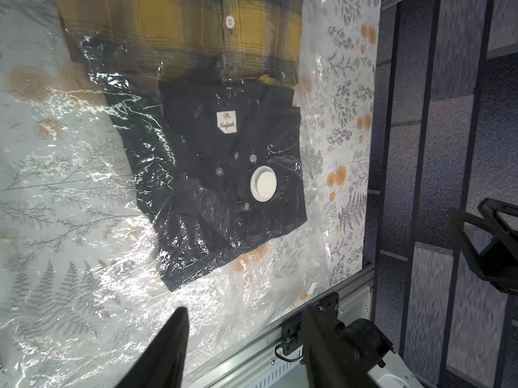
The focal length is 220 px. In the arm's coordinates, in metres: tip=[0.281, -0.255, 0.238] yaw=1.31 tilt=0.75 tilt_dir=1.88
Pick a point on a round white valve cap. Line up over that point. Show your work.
Round white valve cap: at (263, 182)
Going straight down, the gripper lands at: (133, 223)
Error right in the picture ≈ 0.177 m
Error up in the picture ≈ 0.042 m
Picture right, in the arm's axes = (cos(yaw), sin(yaw)) = (cos(1.31), sin(1.31)) = (0.258, 0.966)
Picture up, in the arm's axes = (-sin(yaw), cos(yaw)) = (-0.966, 0.258)
Move = error right · picture right + error up · picture up = 0.177 · (0.258, 0.966) + 0.042 · (-0.966, 0.258) = (0.005, 0.182) m
Goal = tip + move = (0.281, -0.255) + (0.005, 0.182) = (0.286, -0.073) m
Length of the move = √(0.005² + 0.182²) = 0.182 m
Lined up before moving (within 0.02 m)? 0.182 ≥ 0.02, so no
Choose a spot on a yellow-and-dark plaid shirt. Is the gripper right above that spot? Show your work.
Yellow-and-dark plaid shirt: at (171, 39)
Going straight down, the gripper lands at: (133, 223)
Error right in the picture ≈ 0.035 m
Error up in the picture ≈ 0.187 m
Picture right, in the arm's axes = (cos(yaw), sin(yaw)) = (cos(1.31), sin(1.31)) = (0.258, 0.966)
Picture up, in the arm's axes = (-sin(yaw), cos(yaw)) = (-0.966, 0.258)
Move = error right · picture right + error up · picture up = 0.035 · (0.258, 0.966) + 0.187 · (-0.966, 0.258) = (-0.172, 0.082) m
Goal = tip + move = (0.281, -0.255) + (-0.172, 0.082) = (0.109, -0.173) m
Length of the move = √((-0.172)² + 0.082²) = 0.191 m
Lined up (within 0.02 m)? 0.191 ≥ 0.02, so no
